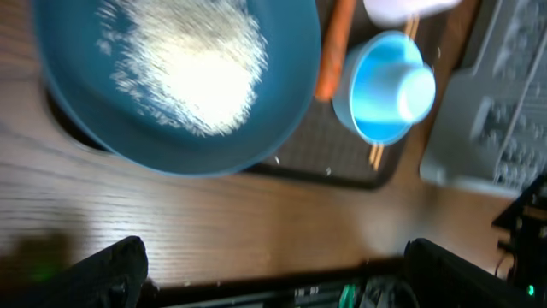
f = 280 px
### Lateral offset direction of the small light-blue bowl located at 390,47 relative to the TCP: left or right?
right

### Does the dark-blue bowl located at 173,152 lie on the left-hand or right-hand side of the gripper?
left

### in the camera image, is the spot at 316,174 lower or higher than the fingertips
higher

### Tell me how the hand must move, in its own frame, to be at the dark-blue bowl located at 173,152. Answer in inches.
left by 3.5, down by 1.3, forward by 5.8

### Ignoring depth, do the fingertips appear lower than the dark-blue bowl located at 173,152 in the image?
yes

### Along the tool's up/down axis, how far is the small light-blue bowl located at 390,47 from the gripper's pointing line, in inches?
up by 1.7

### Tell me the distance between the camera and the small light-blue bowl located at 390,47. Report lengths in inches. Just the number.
12.0

